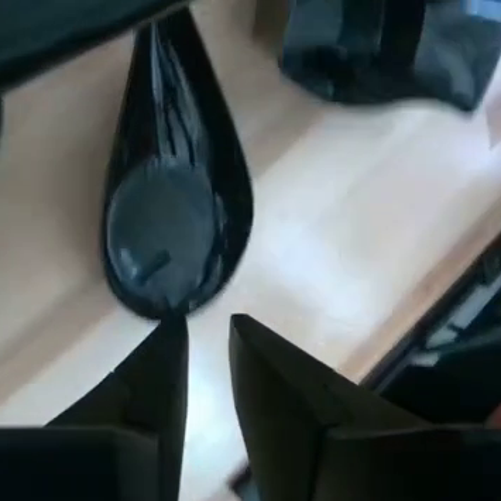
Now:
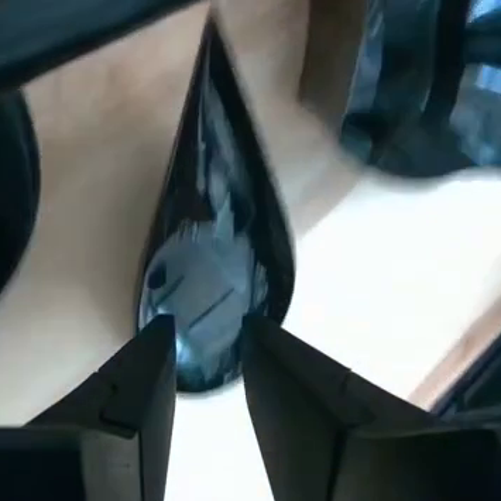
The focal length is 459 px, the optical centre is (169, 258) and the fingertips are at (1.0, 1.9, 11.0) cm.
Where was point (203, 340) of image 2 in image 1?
[169, 272]
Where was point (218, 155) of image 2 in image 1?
[174, 99]
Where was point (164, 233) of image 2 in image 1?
[124, 169]
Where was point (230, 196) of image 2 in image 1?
[189, 137]
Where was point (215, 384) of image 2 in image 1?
[181, 311]
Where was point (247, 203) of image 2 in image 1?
[205, 144]
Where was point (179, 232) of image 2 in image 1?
[142, 171]
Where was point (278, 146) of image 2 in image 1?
[233, 83]
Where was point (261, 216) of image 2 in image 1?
[221, 157]
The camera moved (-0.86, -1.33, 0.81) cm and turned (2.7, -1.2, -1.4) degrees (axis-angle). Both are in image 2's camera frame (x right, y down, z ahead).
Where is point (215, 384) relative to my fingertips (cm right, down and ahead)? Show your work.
Match in image 1: (181, 311)
Lens distortion: small
Corrected for the turn = (181, 311) rotated by (-2.7, 1.2, 1.4) degrees = (189, 333)
Parallax in y = 333 - 384 = -51 px
Pixels from centre = 333 - 258 = 75 px
Depth = (focal length * move down - pixels from centre * move ahead) / parallax = (459 * (-1.33) - 75 * 0.81) / (-51) = (-610.47 - 60.75) / (-51) = -671.22 / (-51) = 13.2 cm
Right of the camera = (x - centre x) * depth / focal length = (215 - 169) * 13.2 / 459 = 1.3 cm
Down from the camera = (y - centre y) * depth / focal length = (384 - 258) * 13.2 / 459 = 3.6 cm
Offset = (right, down, depth) - fingertips = (1.3, 3.6, 13.2) - (1.0, 1.9, 11.0) = (0.3, 1.7, 2.2) cm
Would the fingertips close on that exact spot? no
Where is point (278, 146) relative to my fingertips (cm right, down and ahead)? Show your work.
Match in image 1: (233, 83)
Lens distortion: small
Corrected for the turn = (233, 83) rotated by (-2.7, 1.2, 1.4) degrees = (246, 109)
Parallax in y = 109 - 146 = -37 px
Pixels from centre = 109 - 258 = -149 px
Depth = (focal length * move down - pixels from centre * move ahead) / parallax = (459 * (-1.33) - (-149) * 0.81) / (-37) = (-610.47 - (-120.69)) / (-37) = -489.78 / (-37) = 13.2 cm
Right of the camera = (x - centre x) * depth / focal length = (278 - 169) * 13.2 / 459 = 3.1 cm
Down from the camera = (y - centre y) * depth / focal length = (146 - 258) * 13.2 / 459 = -3.2 cm
Offset = (right, down, depth) - fingertips = (3.1, -3.2, 13.2) - (1.0, 1.9, 11.0) = (2.1, -5.1, 2.2) cm
Would the fingertips close on that exact spot? no
